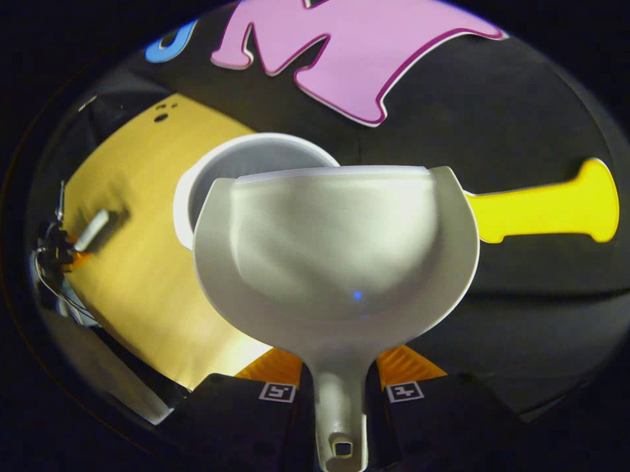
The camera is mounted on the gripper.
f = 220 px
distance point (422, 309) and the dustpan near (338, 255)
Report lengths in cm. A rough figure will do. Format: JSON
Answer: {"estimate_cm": 8}
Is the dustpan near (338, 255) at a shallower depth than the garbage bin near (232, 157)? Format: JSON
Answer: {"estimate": true}
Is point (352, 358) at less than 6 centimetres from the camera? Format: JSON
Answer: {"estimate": false}
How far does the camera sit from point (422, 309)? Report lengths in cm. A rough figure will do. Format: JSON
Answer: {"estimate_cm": 12}
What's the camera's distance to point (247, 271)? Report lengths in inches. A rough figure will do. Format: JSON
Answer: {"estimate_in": 6}
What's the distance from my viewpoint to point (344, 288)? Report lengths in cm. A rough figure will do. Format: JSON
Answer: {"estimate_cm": 15}
